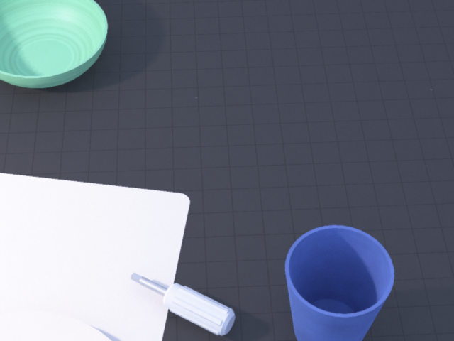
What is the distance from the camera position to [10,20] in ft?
3.491

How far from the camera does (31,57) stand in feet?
3.444

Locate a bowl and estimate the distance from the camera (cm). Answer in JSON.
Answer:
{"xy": [49, 40], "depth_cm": 106.8}

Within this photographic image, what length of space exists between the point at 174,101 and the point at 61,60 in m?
0.147

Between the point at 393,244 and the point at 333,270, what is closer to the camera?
the point at 333,270

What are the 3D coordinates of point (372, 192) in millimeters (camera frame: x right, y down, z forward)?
(150, 23, 932)

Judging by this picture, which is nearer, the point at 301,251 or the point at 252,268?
the point at 301,251

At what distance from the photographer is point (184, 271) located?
0.869m

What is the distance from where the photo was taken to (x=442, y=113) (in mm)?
1004

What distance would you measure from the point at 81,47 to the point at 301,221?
347 mm

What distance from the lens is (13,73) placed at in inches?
40.62

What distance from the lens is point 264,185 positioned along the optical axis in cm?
93.7

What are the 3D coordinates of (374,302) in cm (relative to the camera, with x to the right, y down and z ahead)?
(12.9, 11.5, 79.2)

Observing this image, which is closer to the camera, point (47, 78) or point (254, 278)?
point (254, 278)

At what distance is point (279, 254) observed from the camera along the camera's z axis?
2.896ft

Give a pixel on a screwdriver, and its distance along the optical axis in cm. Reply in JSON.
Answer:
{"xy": [192, 305], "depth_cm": 81.7}

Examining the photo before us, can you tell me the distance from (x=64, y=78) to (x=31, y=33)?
12.2cm

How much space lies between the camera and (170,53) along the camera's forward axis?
106.2 cm

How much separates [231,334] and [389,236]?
0.193 m
